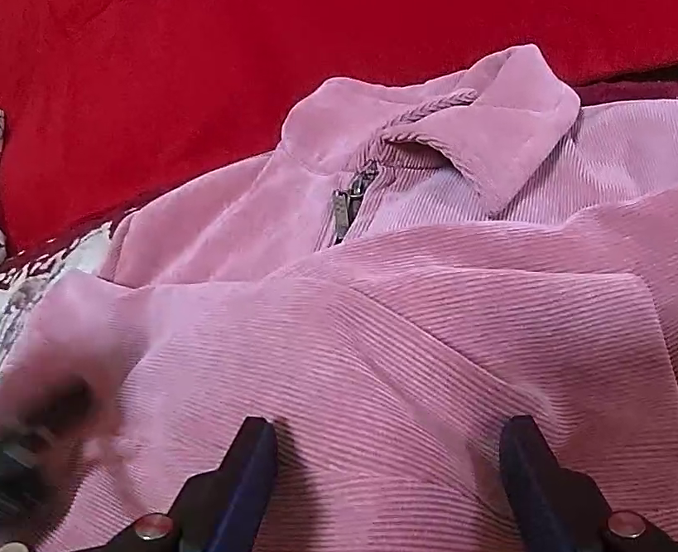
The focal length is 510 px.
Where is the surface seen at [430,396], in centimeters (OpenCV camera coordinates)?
(2.2, 2.9, 12.0)

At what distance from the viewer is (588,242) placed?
0.145m

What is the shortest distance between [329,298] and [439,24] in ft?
0.898

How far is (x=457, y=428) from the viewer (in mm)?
114

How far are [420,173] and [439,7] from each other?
7.82 inches

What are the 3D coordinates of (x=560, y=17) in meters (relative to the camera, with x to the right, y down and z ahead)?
(0.144, -0.175, 0.285)

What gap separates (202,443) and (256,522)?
0.051 meters

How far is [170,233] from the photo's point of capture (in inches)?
11.95

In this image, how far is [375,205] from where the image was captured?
0.208 meters

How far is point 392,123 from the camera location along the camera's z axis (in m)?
0.224

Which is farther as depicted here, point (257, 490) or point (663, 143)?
point (663, 143)

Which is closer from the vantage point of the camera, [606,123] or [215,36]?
[606,123]

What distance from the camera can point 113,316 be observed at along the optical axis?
250 mm

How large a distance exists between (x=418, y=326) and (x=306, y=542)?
62 mm

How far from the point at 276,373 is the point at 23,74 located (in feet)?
2.435

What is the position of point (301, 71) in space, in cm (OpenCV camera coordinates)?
(-3.3, -16.9, 39.9)

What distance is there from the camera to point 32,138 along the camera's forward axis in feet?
2.017

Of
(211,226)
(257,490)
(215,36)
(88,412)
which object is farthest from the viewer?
(215,36)

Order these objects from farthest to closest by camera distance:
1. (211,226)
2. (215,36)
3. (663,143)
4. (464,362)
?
(215,36)
(211,226)
(663,143)
(464,362)

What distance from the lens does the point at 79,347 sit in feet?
0.796

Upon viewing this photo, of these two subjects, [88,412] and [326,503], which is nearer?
[326,503]

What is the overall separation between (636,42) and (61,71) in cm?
63.9

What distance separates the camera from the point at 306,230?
22.7 centimetres
